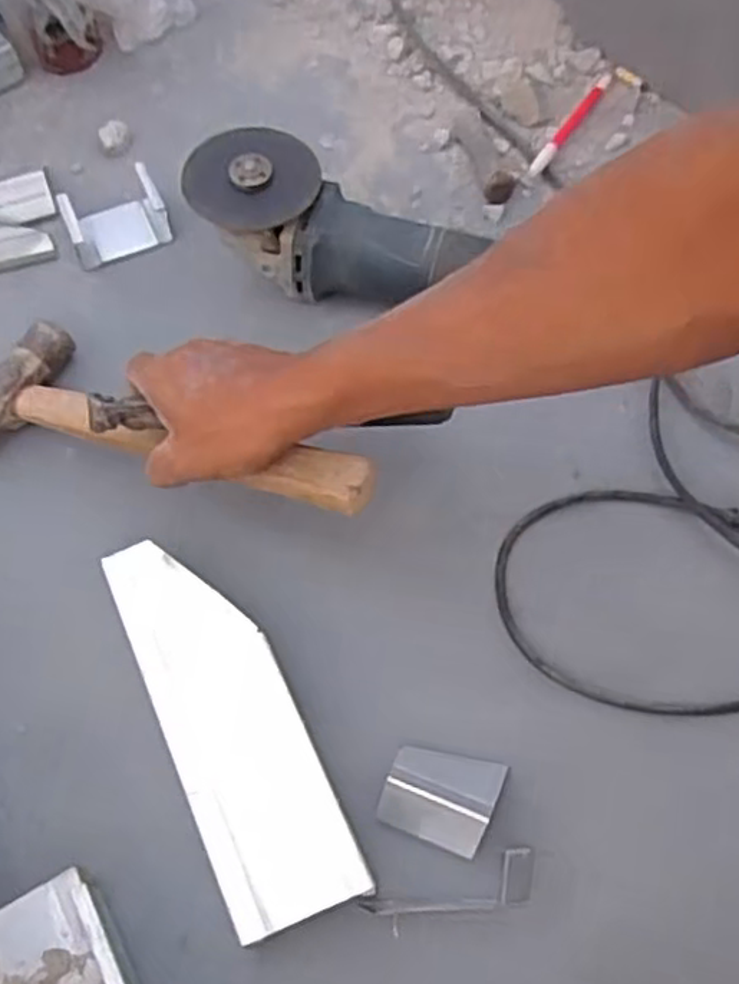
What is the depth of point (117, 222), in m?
0.672
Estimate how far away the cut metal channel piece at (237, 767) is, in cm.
51.7
